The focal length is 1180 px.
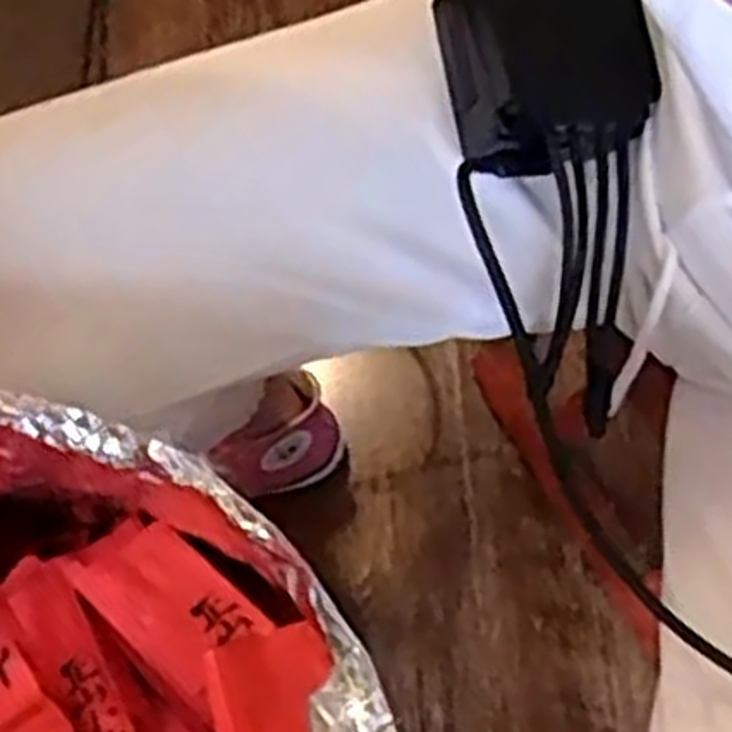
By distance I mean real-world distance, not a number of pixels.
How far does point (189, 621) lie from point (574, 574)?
39.4 cm

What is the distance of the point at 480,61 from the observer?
479 millimetres

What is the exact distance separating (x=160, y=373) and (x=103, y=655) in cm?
13.1

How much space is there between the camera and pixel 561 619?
845 mm

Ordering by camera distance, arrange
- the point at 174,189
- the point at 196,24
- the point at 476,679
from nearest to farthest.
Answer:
the point at 174,189, the point at 476,679, the point at 196,24

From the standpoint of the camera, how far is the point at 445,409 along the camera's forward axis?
0.896 meters

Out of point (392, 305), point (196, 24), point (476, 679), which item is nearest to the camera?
point (392, 305)

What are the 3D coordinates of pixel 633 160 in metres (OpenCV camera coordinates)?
(0.114, -0.088, 0.504)

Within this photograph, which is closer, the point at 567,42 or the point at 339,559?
the point at 567,42

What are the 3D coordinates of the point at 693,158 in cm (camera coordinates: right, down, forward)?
(13.0, -8.2, 46.5)

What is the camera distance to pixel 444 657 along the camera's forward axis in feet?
2.757

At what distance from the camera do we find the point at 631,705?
82.1 centimetres

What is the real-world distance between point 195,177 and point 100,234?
0.045 metres

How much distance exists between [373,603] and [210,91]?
46.1cm

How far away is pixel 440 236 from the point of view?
500mm

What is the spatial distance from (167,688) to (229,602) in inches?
1.84

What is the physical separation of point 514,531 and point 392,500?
3.69 inches

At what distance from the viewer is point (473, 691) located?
2.730ft

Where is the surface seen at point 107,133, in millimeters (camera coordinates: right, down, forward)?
(-103, -93, 483)

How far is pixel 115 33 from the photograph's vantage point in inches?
41.50

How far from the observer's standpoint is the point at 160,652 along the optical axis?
53.6 cm

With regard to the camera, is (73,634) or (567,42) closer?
(567,42)

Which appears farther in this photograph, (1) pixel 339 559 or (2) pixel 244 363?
(1) pixel 339 559
